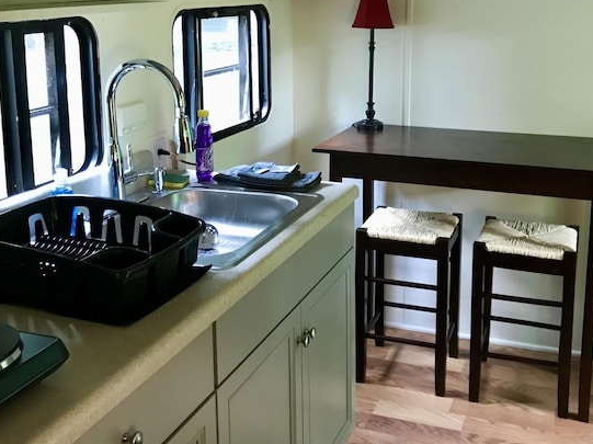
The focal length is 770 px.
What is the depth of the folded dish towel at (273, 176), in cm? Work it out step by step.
Edges: (214, 175), (321, 182)
Real span ~ 33.1 cm
Span in pixels = sqrt((321 - 214)**2 + (182 - 175)**2) = 107 px
Distance from the camera = focal length * real span / span in pixels = 770 * 33.1 / 107 = 238.2 cm
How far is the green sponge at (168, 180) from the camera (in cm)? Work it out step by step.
Edges: (147, 180), (190, 180)
Real span ~ 13.4 cm
Span in pixels = 190 - 147 = 43 px
Distance from the camera = focal length * real span / span in pixels = 770 * 13.4 / 43 = 240.0 cm
